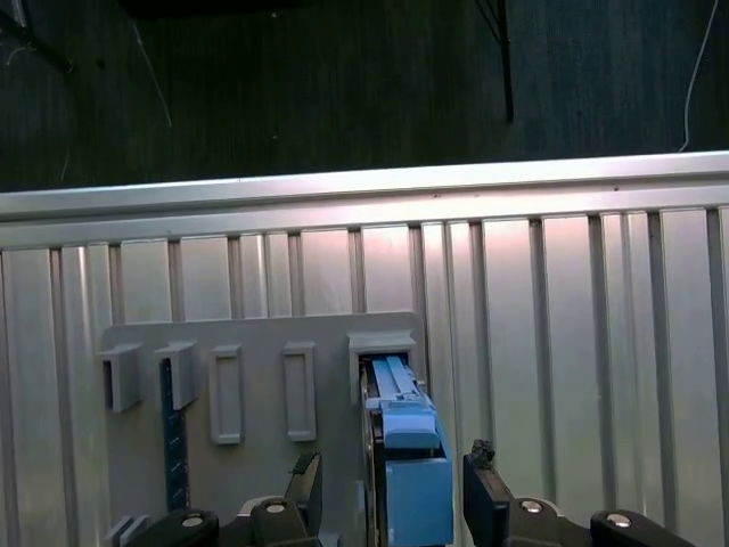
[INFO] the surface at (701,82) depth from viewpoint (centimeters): 113.7
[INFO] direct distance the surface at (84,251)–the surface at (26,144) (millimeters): 1104
